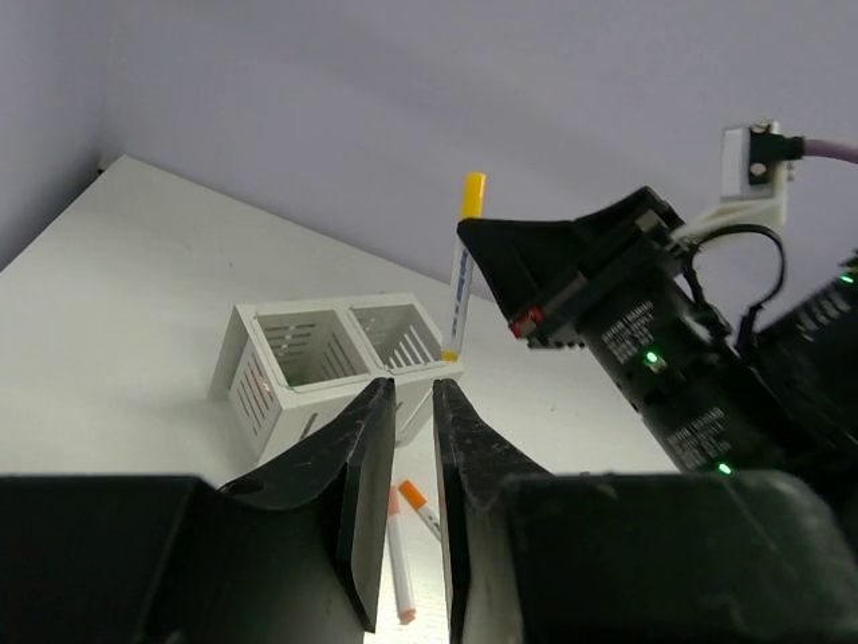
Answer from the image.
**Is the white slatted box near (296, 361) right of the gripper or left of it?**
The white slatted box near (296, 361) is positioned to the gripper's left.

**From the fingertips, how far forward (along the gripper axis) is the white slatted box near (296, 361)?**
Looking down the gripper's axis, the fingertips are behind the white slatted box near (296, 361) by 218 millimeters.

